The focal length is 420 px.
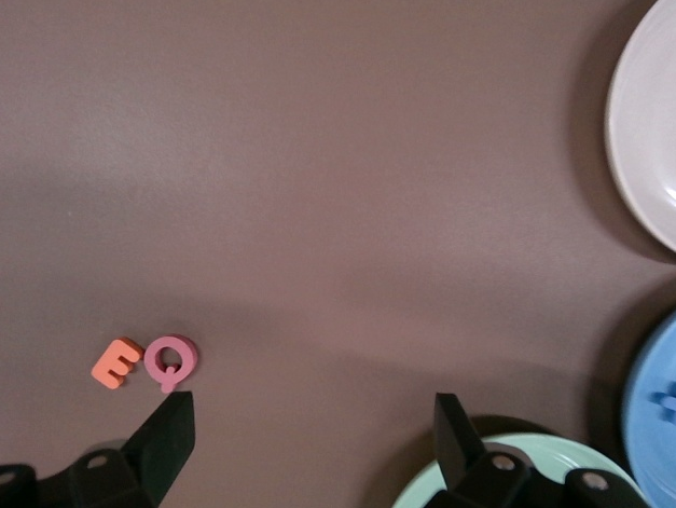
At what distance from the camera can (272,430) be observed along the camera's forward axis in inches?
11.50

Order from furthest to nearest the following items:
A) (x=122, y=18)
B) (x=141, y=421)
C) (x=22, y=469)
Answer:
1. (x=141, y=421)
2. (x=122, y=18)
3. (x=22, y=469)

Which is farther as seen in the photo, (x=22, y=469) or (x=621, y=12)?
(x=621, y=12)

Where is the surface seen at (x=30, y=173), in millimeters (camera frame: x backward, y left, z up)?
(-274, 202, 53)

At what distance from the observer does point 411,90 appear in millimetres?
278

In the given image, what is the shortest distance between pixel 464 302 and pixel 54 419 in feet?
0.969

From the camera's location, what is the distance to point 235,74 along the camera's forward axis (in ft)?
0.897

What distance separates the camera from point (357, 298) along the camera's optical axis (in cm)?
28.7

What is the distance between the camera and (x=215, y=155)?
0.908 feet

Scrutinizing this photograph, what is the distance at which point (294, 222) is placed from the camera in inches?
11.09

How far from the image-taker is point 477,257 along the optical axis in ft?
0.944

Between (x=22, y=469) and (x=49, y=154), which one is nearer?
(x=22, y=469)

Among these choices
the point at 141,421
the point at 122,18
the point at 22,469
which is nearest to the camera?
the point at 22,469

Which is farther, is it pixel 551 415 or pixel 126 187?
pixel 551 415

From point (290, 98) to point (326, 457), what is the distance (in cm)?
24.9

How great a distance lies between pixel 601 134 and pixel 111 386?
37.4 cm

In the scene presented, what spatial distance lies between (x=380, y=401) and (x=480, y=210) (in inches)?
5.91

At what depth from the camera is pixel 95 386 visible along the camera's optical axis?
28.6 cm

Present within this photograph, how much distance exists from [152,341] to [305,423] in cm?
12.0

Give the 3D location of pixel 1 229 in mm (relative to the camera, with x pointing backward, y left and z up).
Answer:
(-276, 223, 16)

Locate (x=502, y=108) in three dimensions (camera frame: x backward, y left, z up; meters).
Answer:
(-0.281, -0.111, 0.098)

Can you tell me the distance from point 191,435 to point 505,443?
0.733ft

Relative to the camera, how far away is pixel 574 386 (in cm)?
29.7
